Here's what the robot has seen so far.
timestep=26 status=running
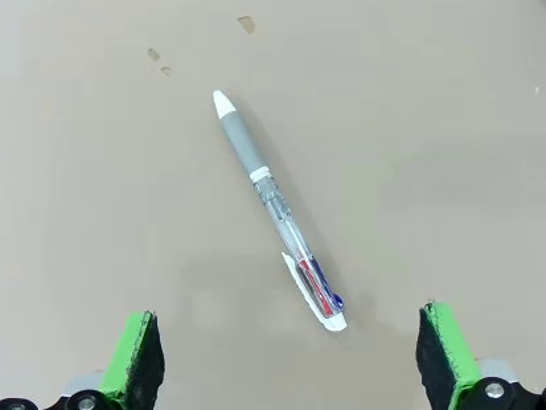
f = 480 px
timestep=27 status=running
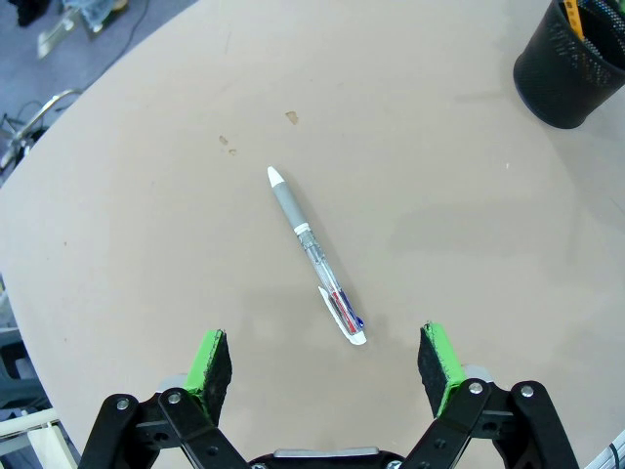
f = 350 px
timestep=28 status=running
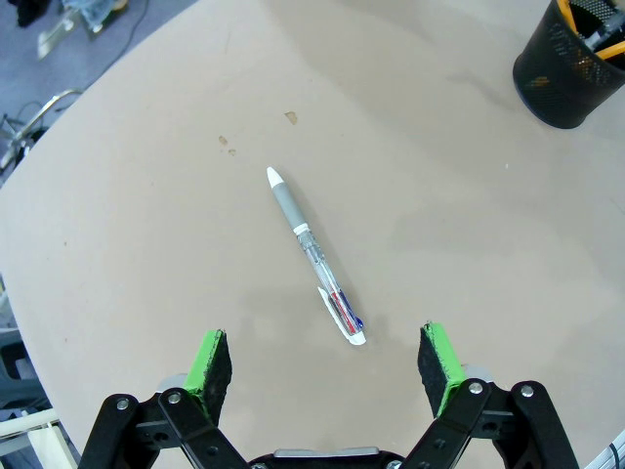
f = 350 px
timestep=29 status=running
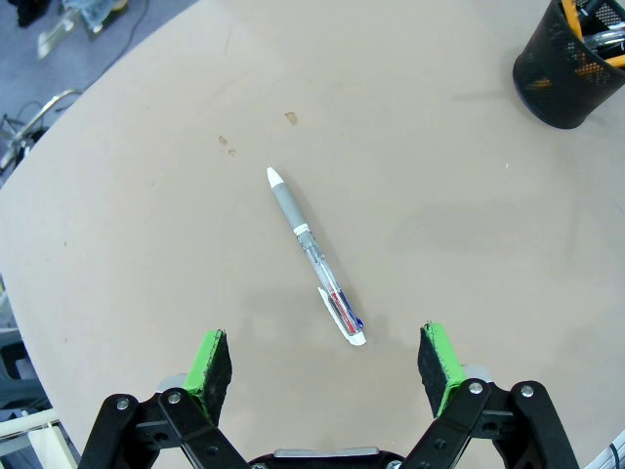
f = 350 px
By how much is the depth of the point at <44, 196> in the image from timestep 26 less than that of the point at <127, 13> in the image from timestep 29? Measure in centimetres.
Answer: 111.1 cm.
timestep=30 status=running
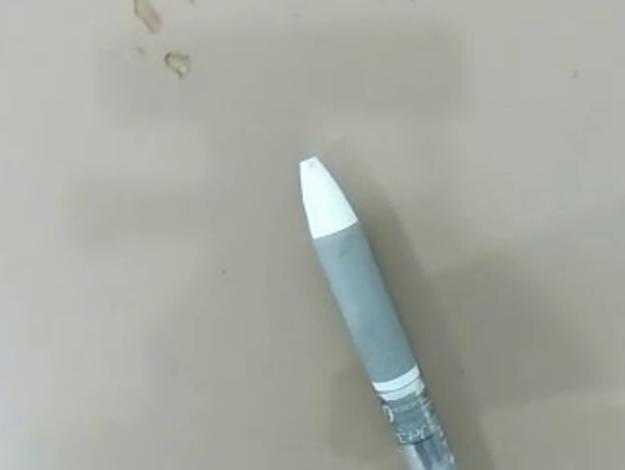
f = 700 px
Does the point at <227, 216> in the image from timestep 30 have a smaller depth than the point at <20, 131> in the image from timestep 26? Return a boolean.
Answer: True
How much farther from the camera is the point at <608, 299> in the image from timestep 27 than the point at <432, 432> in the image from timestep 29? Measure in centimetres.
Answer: 13.4 cm.
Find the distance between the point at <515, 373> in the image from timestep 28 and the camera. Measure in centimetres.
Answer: 21.9 cm.
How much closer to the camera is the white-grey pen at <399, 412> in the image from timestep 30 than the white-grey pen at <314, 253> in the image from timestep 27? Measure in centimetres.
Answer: 8.9 cm.
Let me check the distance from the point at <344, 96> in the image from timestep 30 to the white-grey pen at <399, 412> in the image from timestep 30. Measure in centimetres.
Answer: 7.0 cm.
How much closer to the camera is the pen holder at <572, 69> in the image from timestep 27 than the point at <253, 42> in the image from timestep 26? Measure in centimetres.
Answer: 9.2 cm.
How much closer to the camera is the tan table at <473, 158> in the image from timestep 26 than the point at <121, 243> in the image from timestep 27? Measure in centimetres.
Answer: 3.6 cm.
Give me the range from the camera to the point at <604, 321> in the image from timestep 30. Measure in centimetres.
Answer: 15.0 cm.
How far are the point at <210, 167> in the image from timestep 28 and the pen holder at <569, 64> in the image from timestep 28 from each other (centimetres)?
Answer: 27.5 cm.
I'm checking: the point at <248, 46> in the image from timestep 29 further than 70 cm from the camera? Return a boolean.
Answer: False
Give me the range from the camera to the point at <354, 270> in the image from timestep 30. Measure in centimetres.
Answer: 14.7 cm.
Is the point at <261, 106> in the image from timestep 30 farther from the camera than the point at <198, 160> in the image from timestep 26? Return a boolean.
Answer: False
